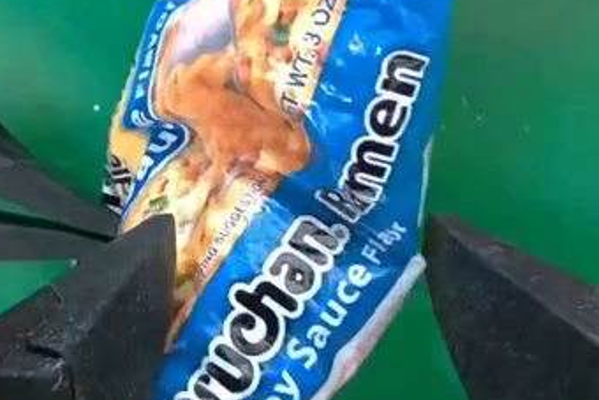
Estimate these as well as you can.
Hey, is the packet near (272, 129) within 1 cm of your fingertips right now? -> No
